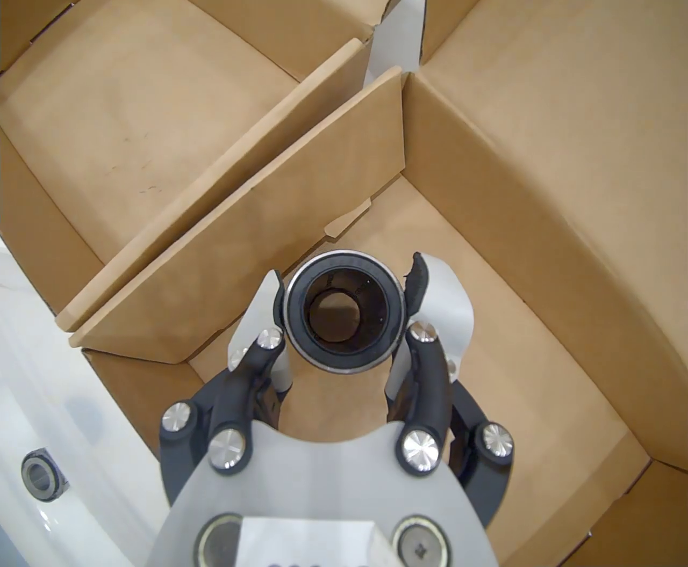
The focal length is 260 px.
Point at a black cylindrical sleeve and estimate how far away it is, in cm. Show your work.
Pixel: (344, 351)
Edges: (344, 250), (344, 373)
Apparent span = 373 - 250 = 123 px
Actual span ≈ 5.0 cm
Depth = focal length · actual span / apparent span = 260 · 5.0 / 123 = 10.6 cm
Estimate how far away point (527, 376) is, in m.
0.166
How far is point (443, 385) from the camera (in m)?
0.072
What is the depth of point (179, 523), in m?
0.046
